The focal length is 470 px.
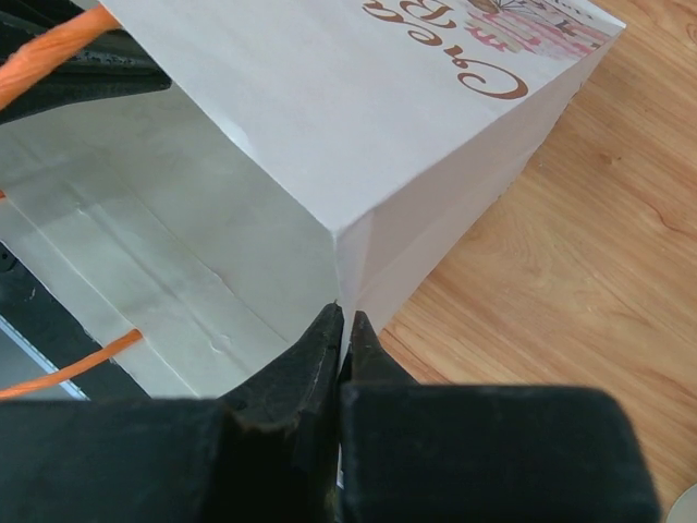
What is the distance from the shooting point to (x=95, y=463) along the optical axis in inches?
1.26

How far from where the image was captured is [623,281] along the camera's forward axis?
315 mm

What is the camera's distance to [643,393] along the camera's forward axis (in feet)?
1.035

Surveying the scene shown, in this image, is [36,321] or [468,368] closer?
[468,368]

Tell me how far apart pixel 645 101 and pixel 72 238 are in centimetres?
34.6

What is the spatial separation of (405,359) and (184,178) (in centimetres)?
21.6

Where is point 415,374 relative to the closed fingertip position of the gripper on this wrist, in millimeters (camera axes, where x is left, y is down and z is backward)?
(-52, 68, -205)

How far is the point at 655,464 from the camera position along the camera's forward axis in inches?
12.41

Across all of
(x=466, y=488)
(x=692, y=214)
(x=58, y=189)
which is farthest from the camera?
(x=692, y=214)

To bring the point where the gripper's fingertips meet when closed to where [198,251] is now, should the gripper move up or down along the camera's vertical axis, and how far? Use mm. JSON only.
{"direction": "up", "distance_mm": 21}

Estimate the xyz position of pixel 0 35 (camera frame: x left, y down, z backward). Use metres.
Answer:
(0.094, -0.061, -0.128)

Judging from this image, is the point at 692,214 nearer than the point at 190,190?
No

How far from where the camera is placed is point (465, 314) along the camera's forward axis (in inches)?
13.51

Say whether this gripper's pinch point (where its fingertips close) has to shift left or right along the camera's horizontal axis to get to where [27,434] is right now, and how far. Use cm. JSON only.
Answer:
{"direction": "left", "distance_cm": 2.2}

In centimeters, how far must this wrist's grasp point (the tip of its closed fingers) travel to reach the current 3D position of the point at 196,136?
13.0

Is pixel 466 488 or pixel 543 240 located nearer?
pixel 466 488

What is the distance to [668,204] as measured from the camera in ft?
1.005

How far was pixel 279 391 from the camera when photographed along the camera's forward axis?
3.15 inches

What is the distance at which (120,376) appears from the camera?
0.413 meters

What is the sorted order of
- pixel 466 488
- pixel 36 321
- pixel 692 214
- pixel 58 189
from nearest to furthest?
pixel 466 488 < pixel 58 189 < pixel 692 214 < pixel 36 321

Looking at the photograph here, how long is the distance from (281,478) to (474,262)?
302mm

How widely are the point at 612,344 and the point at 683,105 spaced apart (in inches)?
6.62

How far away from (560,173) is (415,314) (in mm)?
144

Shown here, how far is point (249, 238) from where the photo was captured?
20.8cm

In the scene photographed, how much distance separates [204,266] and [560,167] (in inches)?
10.00

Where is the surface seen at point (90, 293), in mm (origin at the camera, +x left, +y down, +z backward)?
(94, 12, -173)

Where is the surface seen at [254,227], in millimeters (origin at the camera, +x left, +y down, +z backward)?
(42, -15, -212)
